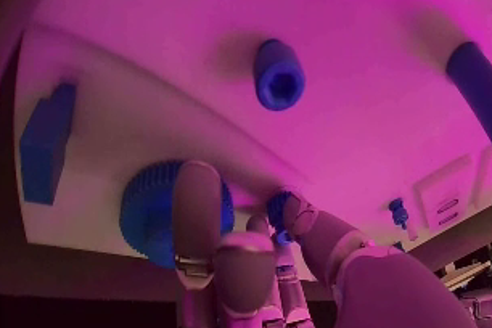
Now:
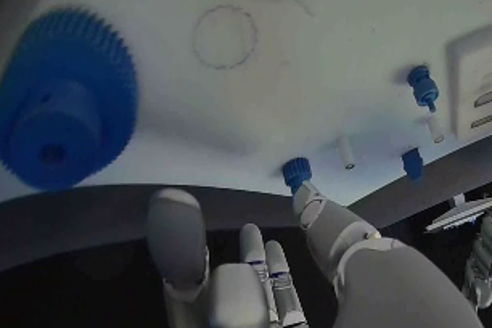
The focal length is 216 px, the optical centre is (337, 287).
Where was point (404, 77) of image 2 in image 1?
[385, 206]
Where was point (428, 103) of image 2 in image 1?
[402, 224]
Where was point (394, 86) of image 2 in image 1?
[379, 212]
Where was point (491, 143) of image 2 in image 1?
[462, 227]
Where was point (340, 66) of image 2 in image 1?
[344, 208]
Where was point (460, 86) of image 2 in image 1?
[424, 205]
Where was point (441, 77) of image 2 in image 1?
[411, 201]
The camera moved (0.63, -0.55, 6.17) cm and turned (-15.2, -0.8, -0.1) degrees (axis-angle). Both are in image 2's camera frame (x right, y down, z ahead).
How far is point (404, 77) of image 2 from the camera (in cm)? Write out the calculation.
Same point in image 1: (385, 206)
Lens distortion: too large to triangulate
Estimated depth ≈ 9.8 cm
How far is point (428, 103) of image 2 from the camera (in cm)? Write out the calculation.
Same point in image 1: (402, 224)
Lens distortion: too large to triangulate
Estimated depth ≈ 9.9 cm
